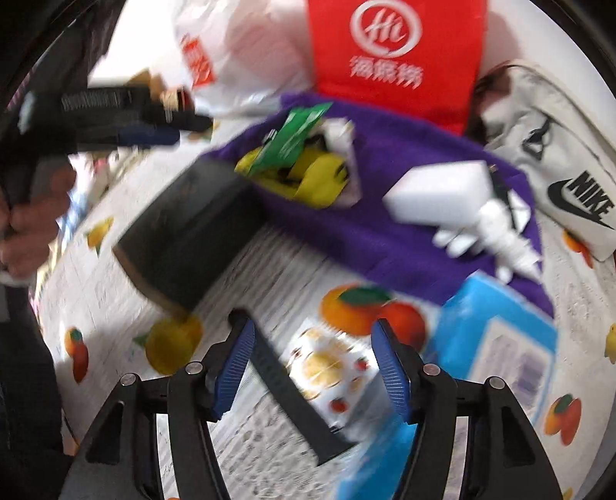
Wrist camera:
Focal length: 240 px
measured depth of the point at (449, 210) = 15 cm
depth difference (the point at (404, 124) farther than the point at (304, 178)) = 6 cm
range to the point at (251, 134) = 24 cm
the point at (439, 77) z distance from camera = 19 cm
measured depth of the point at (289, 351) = 16 cm
